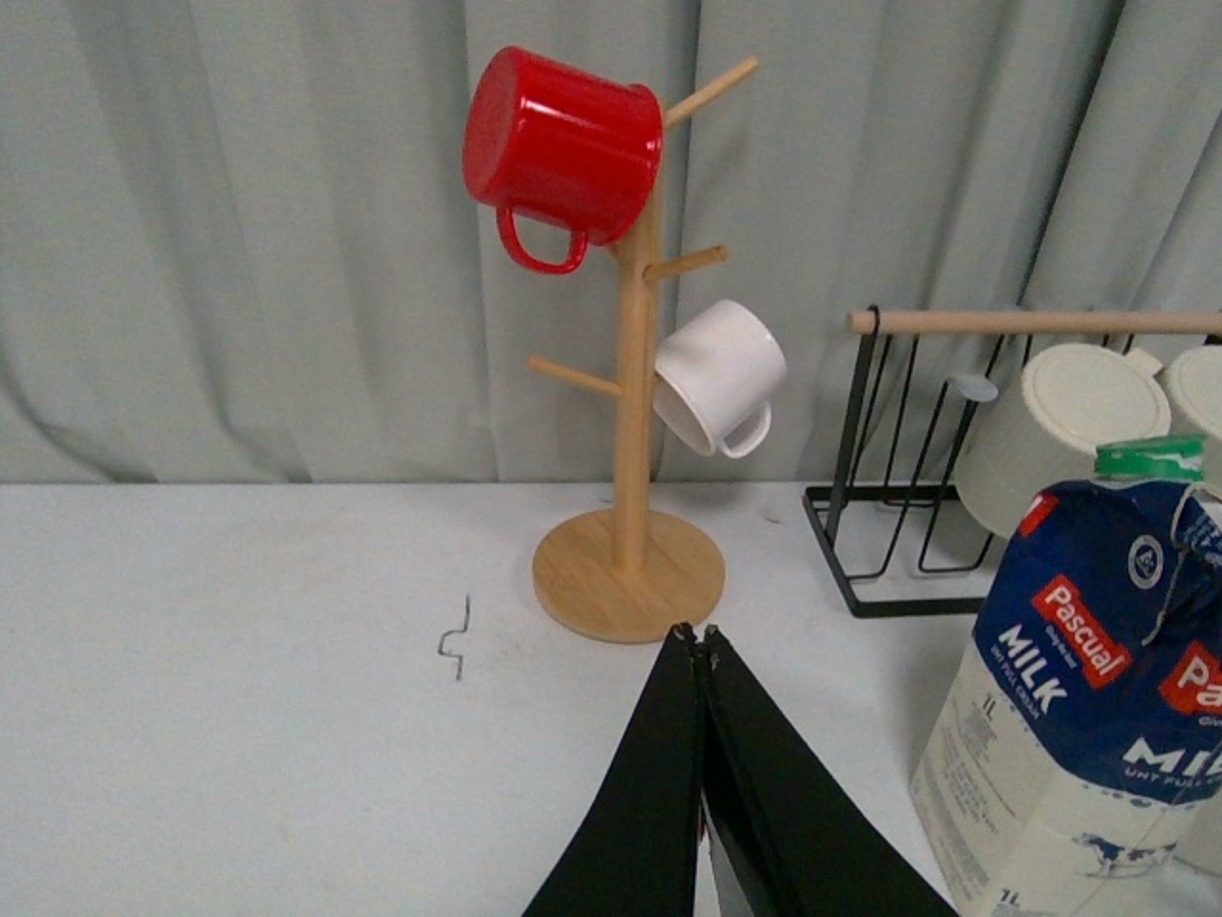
Please work out how wide the cup at (718, 367) is. Reply in plain English. Answer: The cup at (718, 367) has a width of 81 mm.
depth of the cup at (718, 367)
Reply in plain English. Answer: As far as I can tell, the cup at (718, 367) is 431 mm from the camera.
